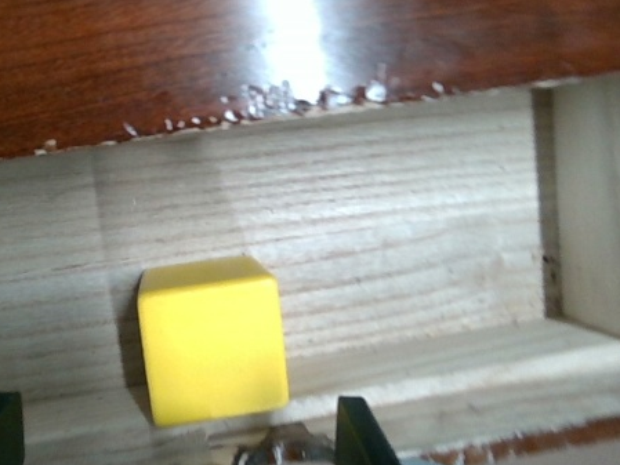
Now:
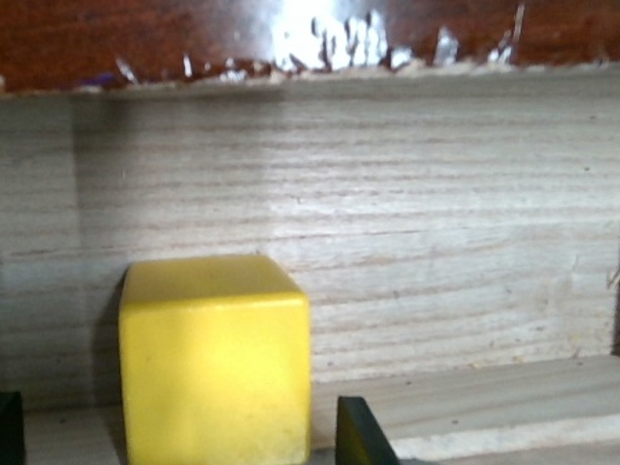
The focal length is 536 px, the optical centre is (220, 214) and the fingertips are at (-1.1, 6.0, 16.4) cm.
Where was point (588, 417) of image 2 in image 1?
[514, 362]
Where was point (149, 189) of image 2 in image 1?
[155, 211]
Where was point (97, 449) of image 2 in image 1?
[128, 413]
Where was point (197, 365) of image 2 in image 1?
[197, 335]
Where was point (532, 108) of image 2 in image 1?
[451, 124]
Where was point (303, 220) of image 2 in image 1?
[276, 226]
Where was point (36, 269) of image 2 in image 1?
[72, 280]
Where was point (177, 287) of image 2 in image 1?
[179, 281]
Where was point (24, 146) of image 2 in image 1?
[57, 186]
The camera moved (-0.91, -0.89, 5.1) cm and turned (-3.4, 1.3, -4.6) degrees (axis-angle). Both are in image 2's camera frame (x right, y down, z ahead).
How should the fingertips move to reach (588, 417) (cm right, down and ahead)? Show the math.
In image 1: (514, 362)
Lens distortion: small
With the camera's turn undone = (514, 362) rotated by (3.4, -1.3, 4.6) degrees = (483, 349)
Disparity in x = 483 - 588 = -105 px
Pixels from centre = 483 - 220 = 263 px
Depth = (focal length * move right - pixels from centre * move ahead) / disparity = (536 * (-0.91) - 263 * 5.1) / (-105) = (-487.76 - 1341.3) / (-105) = -1829.06 / (-105) = 17.4 cm
Right of the camera: about 12.1 cm
Down from the camera: about 6.7 cm
From the fingertips = (right, down, depth) - fingertips = (12.1, 6.7, 17.4) - (-1.1, 6.0, 16.4) = (13.2, 0.7, 1.0) cm
Would closing now pinch that exact spot? no
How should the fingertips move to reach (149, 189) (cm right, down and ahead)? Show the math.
In image 1: (155, 211)
Lens distortion: small
With the camera's turn undone = (155, 211) rotated by (3.4, -1.3, 4.6) degrees = (144, 173)
Disparity in y = 173 - 189 = -16 px
Pixels from centre = 173 - 214 = -41 px
Depth = (focal length * move down - pixels from centre * move ahead) / disparity = (536 * (-0.89) - (-41) * 5.1) / (-16) = (-477.04 - (-209.1)) / (-16) = -267.94 / (-16) = 16.7 cm
Right of the camera = (x - centre x) * depth / focal length = (149 - 220) * 16.7 / 536 = -2.2 cm
Down from the camera = (y - centre y) * depth / focal length = (189 - 214) * 16.7 / 536 = -0.8 cm
From the fingertips = (right, down, depth) - fingertips = (-2.2, -0.8, 16.7) - (-1.1, 6.0, 16.4) = (-1.1, -6.8, 0.3) cm
Would closing now pinch that exact spot? no
